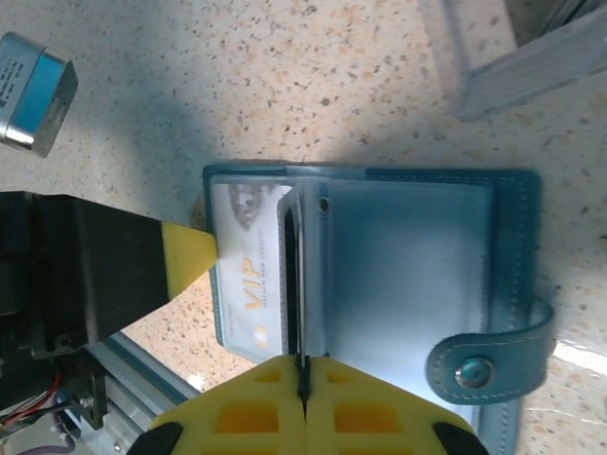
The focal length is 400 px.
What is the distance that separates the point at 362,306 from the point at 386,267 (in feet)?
0.068

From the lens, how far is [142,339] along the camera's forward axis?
30.2 centimetres

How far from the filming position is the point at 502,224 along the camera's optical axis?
12.8 cm

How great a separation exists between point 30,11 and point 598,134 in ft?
1.314

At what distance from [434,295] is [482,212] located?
0.108ft

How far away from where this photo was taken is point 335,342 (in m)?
0.172

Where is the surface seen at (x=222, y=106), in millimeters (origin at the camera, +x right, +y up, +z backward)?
(-41, 61, -203)

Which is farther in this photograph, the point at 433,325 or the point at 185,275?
the point at 185,275

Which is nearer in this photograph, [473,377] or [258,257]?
[473,377]

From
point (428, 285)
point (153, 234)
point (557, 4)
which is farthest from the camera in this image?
point (153, 234)

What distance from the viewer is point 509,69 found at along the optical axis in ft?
0.401

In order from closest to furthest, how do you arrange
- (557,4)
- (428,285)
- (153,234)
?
(557,4) < (428,285) < (153,234)

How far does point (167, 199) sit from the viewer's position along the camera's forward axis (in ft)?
0.813

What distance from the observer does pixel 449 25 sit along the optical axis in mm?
130

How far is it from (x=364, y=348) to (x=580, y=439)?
0.248ft

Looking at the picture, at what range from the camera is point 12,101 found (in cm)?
16.0

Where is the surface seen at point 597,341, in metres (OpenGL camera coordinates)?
(0.089, -0.034, -0.120)

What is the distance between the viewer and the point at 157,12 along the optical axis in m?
0.222

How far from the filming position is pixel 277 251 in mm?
179

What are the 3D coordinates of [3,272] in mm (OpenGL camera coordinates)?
(-104, -16, -137)

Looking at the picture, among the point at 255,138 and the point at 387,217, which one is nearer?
the point at 387,217

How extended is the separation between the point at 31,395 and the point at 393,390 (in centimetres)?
43.8

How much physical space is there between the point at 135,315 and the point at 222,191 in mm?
69
